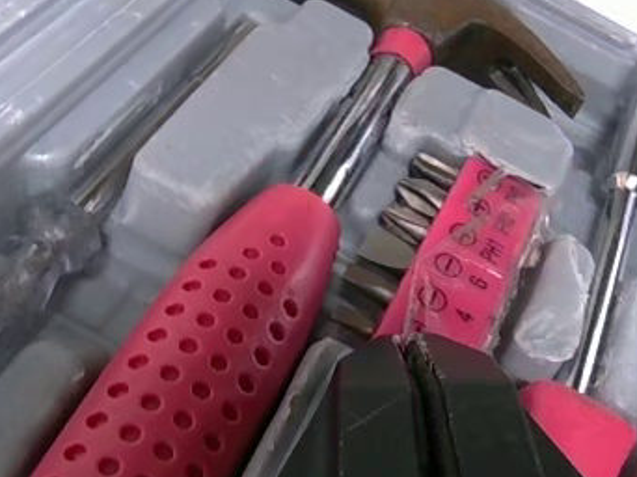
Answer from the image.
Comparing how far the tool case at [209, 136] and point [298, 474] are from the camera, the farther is the tool case at [209, 136].
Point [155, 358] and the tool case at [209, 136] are 1.6 inches apart.
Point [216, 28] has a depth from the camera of 5.6 inches.
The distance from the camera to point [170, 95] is 5.2 inches.
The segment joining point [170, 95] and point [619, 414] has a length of 3.6 inches.
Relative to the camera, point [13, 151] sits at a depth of 4.4 inches.
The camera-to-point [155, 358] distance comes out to 3.8 inches.
